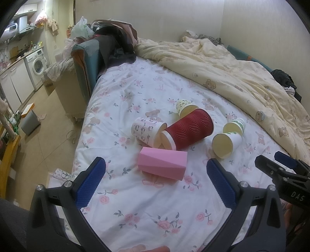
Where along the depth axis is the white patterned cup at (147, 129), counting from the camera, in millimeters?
approximately 271 mm
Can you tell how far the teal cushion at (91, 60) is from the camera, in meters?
approximately 0.412 m
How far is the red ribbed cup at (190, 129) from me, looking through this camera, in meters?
approximately 0.273 m
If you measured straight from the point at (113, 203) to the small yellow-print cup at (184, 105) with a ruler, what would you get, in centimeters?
approximately 31.8 cm
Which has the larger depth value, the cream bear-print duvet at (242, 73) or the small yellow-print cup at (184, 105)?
the cream bear-print duvet
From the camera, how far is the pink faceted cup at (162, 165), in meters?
approximately 0.220 m
